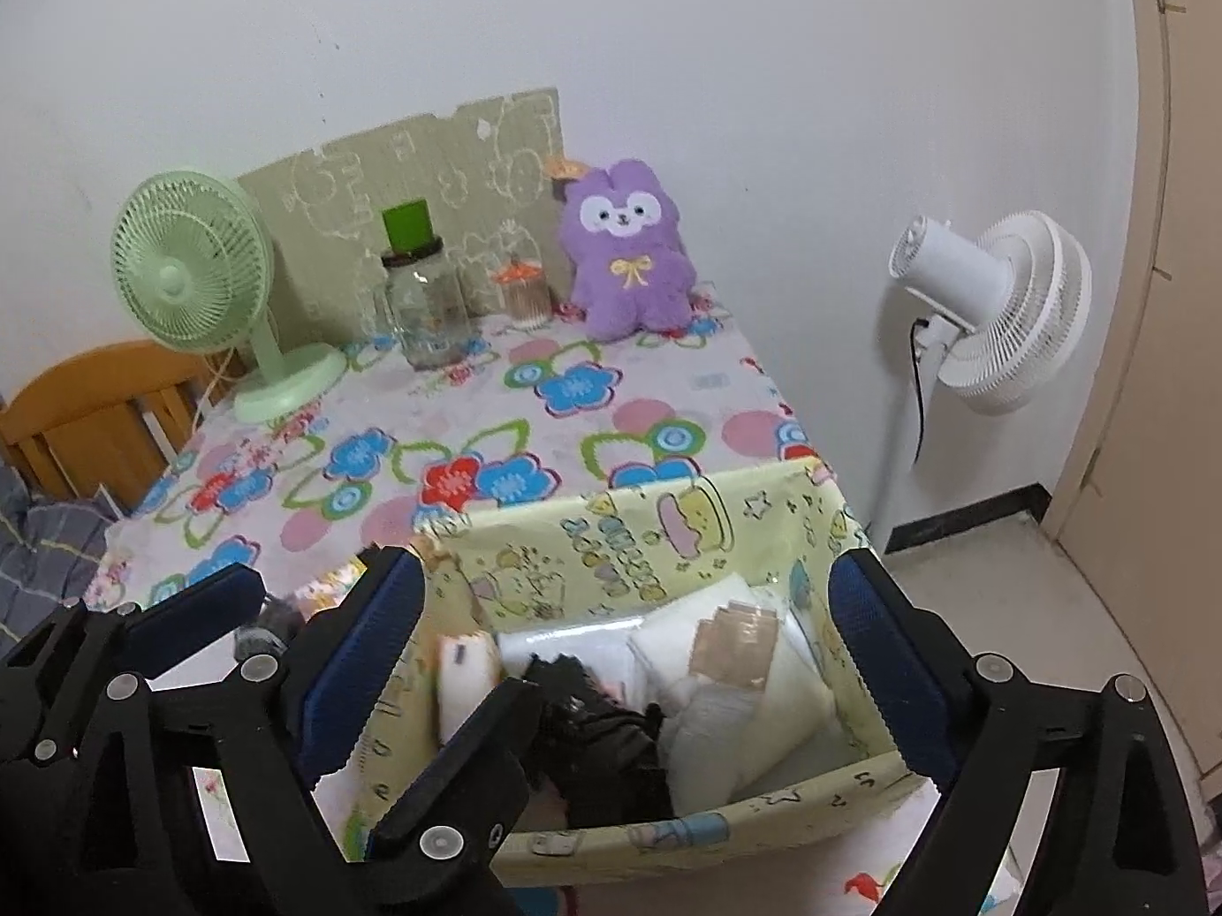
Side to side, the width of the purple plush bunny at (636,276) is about 12cm.
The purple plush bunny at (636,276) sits 57cm from the camera.
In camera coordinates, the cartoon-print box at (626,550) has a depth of 25cm.
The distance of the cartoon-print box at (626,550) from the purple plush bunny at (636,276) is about 38cm.
